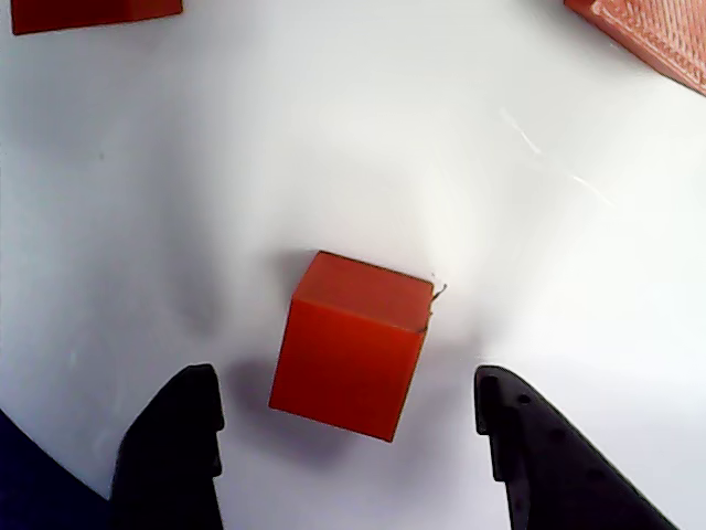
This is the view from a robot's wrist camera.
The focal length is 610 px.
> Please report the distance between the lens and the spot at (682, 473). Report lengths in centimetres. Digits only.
11.1
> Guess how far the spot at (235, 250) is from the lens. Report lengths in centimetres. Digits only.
10.2
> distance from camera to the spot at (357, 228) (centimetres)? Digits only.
10.0
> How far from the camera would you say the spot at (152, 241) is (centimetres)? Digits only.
10.3
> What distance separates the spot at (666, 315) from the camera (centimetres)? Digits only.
10.1
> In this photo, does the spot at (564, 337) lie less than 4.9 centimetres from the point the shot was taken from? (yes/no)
No.
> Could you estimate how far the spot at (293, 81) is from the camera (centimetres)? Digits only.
9.2
